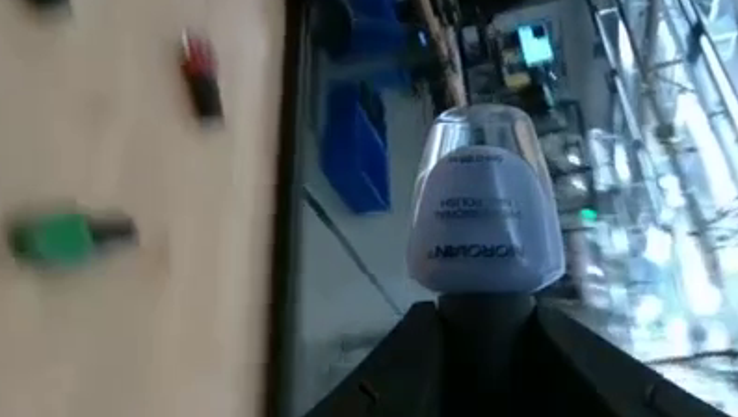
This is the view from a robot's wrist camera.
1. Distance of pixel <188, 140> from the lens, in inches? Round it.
Approx. 16 in
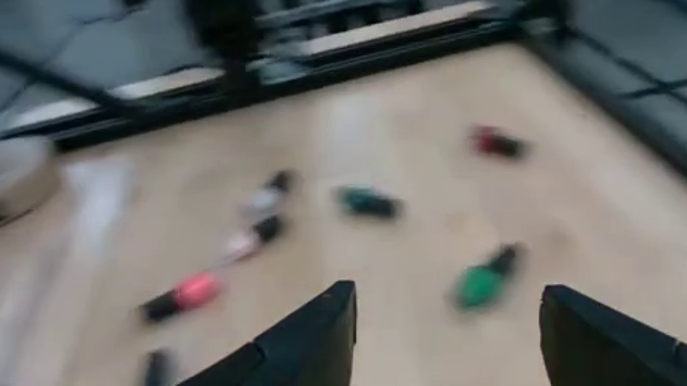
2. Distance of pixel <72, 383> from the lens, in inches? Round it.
Approx. 14 in
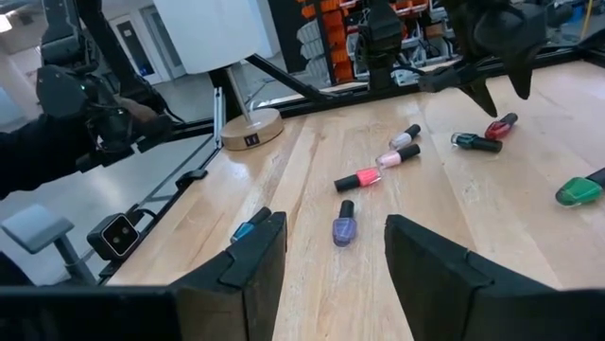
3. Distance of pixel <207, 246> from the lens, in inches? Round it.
Approx. 15 in
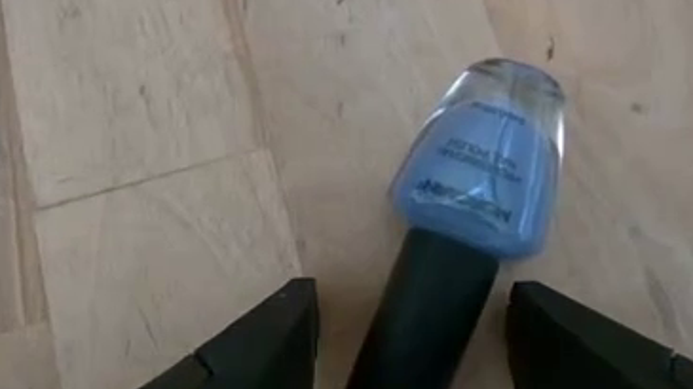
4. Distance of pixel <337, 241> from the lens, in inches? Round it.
Approx. 4 in
